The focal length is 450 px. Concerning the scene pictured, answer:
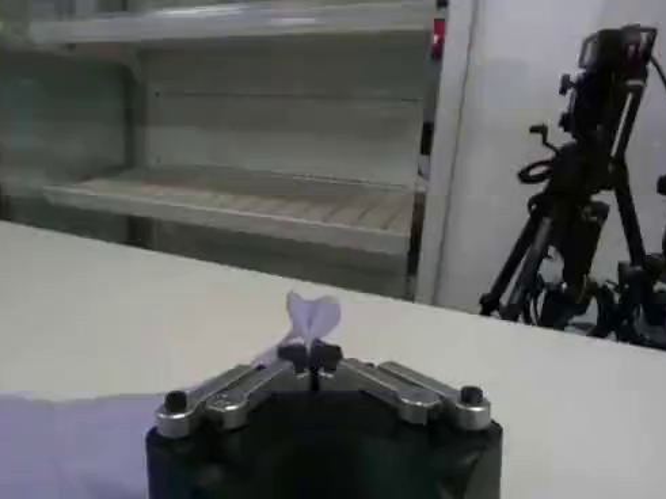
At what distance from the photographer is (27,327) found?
329 mm

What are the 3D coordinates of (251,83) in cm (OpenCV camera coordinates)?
(-21.9, -44.3, 119.3)

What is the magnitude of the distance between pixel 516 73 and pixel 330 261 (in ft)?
2.028

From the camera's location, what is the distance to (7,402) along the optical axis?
249mm

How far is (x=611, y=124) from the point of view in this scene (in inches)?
25.60

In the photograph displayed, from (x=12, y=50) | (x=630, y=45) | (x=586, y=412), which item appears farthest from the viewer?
(x=12, y=50)

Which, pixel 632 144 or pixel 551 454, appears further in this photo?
pixel 632 144

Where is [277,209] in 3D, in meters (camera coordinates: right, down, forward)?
(-0.118, -0.083, 0.938)

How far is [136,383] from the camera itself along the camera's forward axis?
27.3 centimetres

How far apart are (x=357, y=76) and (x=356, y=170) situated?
0.224 m

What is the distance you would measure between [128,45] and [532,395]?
4.436 ft

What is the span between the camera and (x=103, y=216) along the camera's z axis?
4.130 feet

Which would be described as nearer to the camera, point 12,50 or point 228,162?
point 12,50

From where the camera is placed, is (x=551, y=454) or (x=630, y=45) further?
(x=630, y=45)

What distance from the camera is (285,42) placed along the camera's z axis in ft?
3.651

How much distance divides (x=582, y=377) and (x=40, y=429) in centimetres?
33.7

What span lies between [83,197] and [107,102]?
13.86 inches

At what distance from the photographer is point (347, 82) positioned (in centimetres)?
111.0

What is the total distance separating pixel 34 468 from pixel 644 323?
0.966 m

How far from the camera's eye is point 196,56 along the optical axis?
122.4cm

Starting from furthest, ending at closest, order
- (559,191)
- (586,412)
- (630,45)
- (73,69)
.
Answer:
(73,69), (559,191), (630,45), (586,412)

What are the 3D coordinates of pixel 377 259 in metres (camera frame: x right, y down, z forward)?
(0.112, 0.027, 1.174)

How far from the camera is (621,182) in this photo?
31.26 inches
